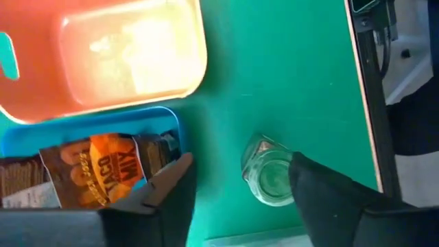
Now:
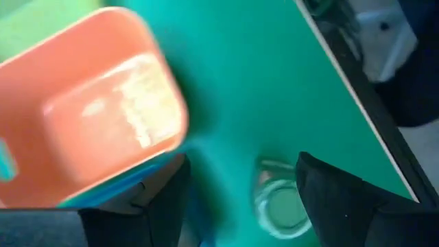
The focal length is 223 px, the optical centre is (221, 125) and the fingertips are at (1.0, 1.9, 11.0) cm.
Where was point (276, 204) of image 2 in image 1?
[267, 172]
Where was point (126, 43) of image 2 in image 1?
out of view
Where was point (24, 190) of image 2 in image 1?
[26, 94]
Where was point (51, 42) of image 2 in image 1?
out of view
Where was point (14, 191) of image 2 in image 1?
[16, 92]
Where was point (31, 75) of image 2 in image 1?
out of view
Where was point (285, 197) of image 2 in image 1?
[277, 169]
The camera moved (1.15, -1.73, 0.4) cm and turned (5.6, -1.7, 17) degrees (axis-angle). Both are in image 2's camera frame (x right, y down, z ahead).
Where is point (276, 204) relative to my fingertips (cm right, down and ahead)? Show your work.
Same point in image 1: (267, 172)
Lens distortion: small
Without the rotation = (267, 172) rotated by (-5.6, 1.7, -17) degrees = (290, 178)
Disparity in y = 178 − 204 = -26 px
Pixels from centre = 178 − 125 = 53 px
Depth = (focal length × move down − pixels from centre × move ahead) / disparity = (223 × (-1.73) − 53 × 0.4) / (-26) = (-385.79 − 21.2) / (-26) = -406.99 / (-26) = 15.7 cm
Right of the camera = (x − centre x) × depth / focal length = (276 − 221) × 15.7 / 223 = 3.9 cm
Down from the camera = (y − centre y) × depth / focal length = (204 − 125) × 15.7 / 223 = 5.6 cm
From the fingertips = (right, down, depth) − fingertips = (3.9, 5.6, 15.7) − (1.0, 1.9, 11.0) = (2.9, 3.7, 4.7) cm
Between the fingers? no
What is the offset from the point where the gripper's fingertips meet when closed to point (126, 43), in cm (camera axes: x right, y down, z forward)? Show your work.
Same point in image 1: out of view, so can't triangulate
Estimated depth ≈ 25.6 cm
Right of the camera = (x − centre x) × depth / focal length = (126 − 221) × 25.6 / 223 = -10.9 cm
Down from the camera = (y − centre y) × depth / focal length = (43 − 125) × 25.6 / 223 = -9.4 cm
From the fingertips = (right, down, depth) − fingertips = (-10.9, -9.4, 25.6) − (1.0, 1.9, 11.0) = (-11.9, -11.3, 14.6) cm
Between the fingers? no
